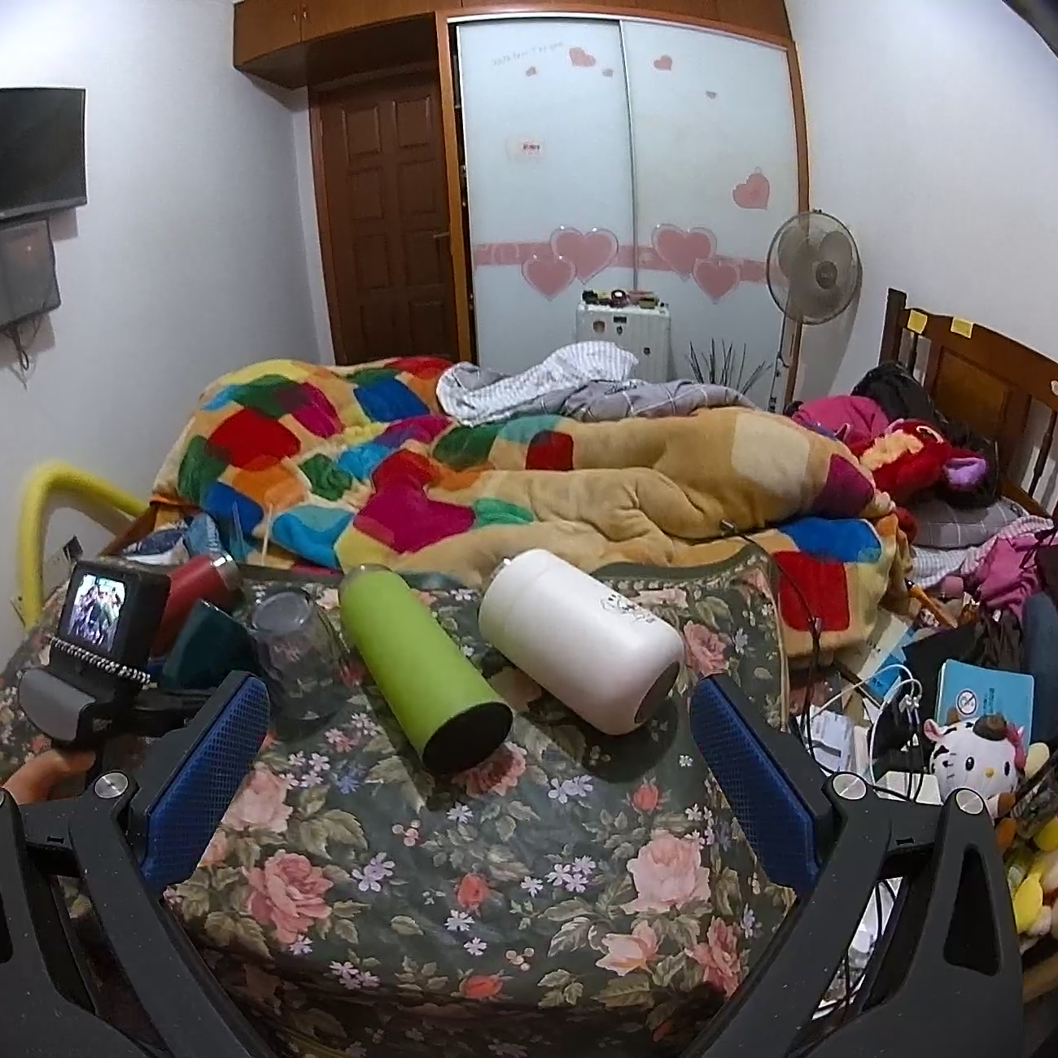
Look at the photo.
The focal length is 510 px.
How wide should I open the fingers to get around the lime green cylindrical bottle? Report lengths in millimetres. Approx. 60 mm
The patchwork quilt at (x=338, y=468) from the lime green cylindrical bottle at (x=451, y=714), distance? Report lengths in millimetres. Approx. 706 mm
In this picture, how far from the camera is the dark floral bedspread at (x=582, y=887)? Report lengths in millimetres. Approx. 239 mm
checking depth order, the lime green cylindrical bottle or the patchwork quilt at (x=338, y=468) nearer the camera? The lime green cylindrical bottle
